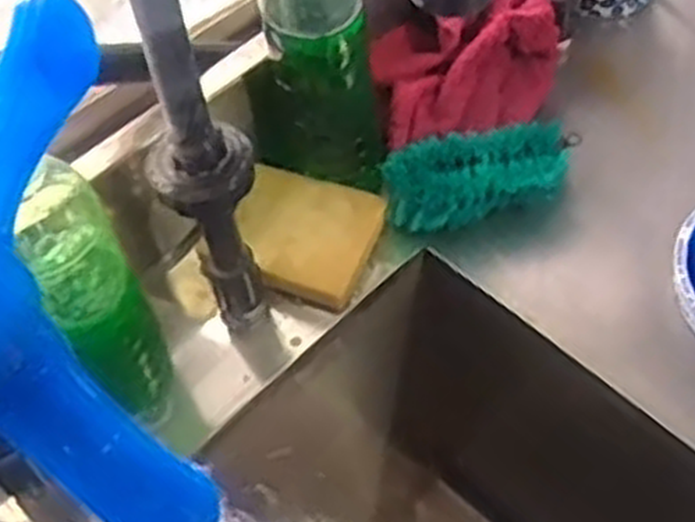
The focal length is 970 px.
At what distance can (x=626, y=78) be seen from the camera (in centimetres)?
75.2

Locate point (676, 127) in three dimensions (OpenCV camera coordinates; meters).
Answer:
(0.257, -0.104, 0.740)

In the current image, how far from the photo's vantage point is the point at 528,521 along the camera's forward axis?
0.873 meters

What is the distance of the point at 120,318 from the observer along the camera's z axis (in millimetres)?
519

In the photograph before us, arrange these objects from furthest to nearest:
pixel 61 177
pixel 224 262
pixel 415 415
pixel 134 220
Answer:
pixel 415 415 → pixel 134 220 → pixel 224 262 → pixel 61 177

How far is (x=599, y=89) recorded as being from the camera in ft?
2.429

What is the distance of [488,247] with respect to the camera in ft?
2.156

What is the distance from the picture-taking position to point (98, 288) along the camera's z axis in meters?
0.508

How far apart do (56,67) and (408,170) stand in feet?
1.488

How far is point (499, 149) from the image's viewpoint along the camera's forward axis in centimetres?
63.0

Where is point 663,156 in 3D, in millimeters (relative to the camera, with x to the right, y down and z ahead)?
(248, -82, 745)

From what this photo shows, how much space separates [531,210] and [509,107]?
0.085m

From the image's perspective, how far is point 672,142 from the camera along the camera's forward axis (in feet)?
2.425

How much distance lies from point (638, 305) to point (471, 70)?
0.620 feet

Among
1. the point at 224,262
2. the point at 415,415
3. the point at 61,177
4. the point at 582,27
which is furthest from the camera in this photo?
the point at 415,415

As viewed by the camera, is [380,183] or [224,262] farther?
[380,183]

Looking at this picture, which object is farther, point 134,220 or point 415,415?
point 415,415

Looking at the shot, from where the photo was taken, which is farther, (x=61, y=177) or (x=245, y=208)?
(x=245, y=208)

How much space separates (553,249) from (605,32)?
201 mm

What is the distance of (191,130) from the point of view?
0.468 meters

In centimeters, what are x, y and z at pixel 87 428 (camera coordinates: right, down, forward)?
(-4.8, 3.1, 18.9)

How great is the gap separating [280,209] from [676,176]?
0.306 meters

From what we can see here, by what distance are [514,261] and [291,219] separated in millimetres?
154
